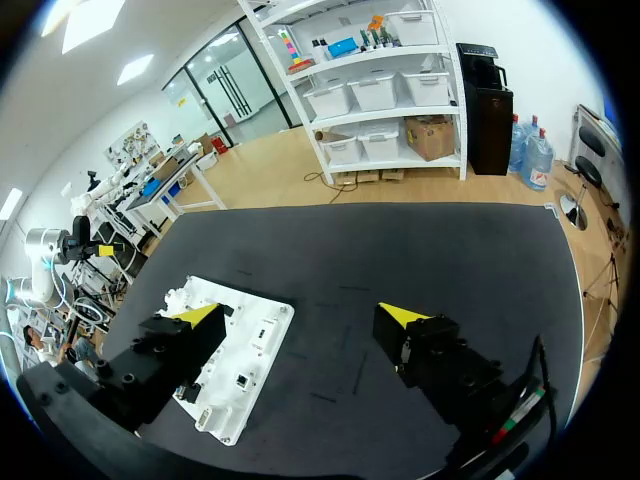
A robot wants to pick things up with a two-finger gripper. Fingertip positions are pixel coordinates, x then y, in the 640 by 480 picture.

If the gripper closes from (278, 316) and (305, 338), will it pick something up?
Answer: No

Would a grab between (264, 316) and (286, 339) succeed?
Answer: Yes

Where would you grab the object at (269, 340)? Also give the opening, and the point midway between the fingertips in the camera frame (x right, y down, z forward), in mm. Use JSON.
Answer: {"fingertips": [[249, 334], [286, 347]], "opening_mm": 68, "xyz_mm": [-60, 151, 270]}

